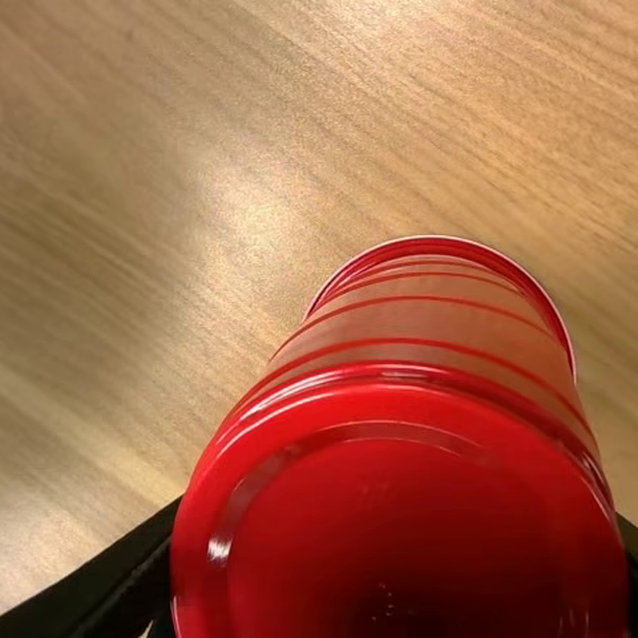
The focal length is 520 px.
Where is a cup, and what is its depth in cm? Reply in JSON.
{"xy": [411, 505], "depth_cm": 6.8}
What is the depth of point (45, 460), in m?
0.199
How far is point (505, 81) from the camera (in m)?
0.163
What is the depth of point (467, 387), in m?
0.066
